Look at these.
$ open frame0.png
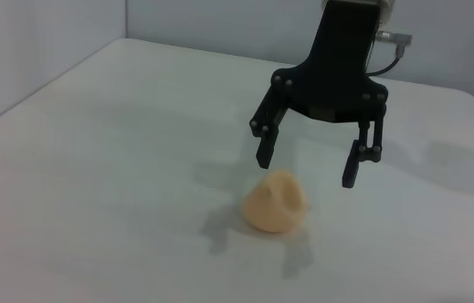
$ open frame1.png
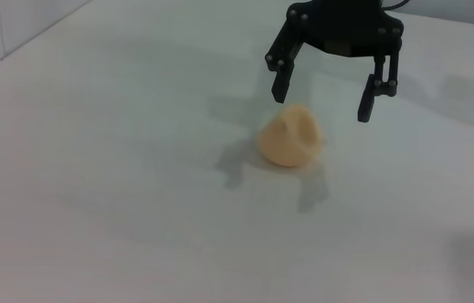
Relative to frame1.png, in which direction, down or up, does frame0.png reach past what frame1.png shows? Up
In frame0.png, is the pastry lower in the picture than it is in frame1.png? Yes
